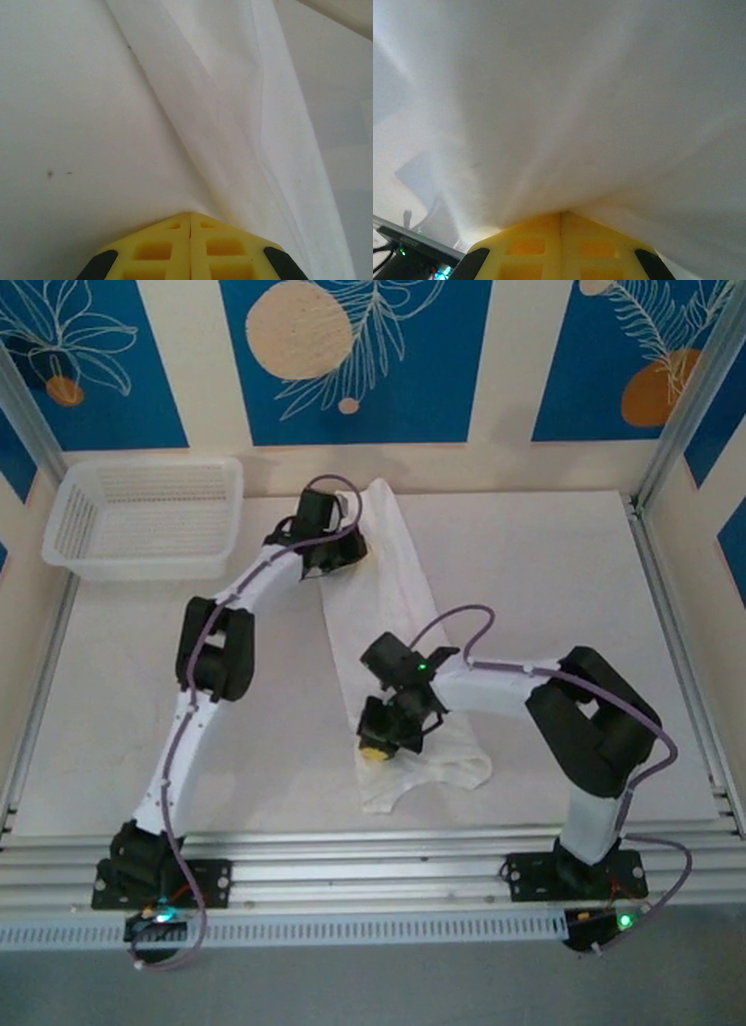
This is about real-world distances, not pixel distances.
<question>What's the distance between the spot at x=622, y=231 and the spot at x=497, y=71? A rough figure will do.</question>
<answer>Around 7 cm, point to point.</answer>
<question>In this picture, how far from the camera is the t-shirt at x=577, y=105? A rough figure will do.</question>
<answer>6 cm or so.</answer>
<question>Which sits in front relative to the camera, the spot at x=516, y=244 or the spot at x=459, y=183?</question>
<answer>The nearer one is the spot at x=516, y=244.</answer>
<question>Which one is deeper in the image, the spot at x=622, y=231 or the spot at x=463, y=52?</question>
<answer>That would be the spot at x=622, y=231.</answer>
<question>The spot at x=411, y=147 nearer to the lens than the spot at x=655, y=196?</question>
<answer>nope</answer>
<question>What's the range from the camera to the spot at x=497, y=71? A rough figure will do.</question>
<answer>Close to 6 cm.</answer>
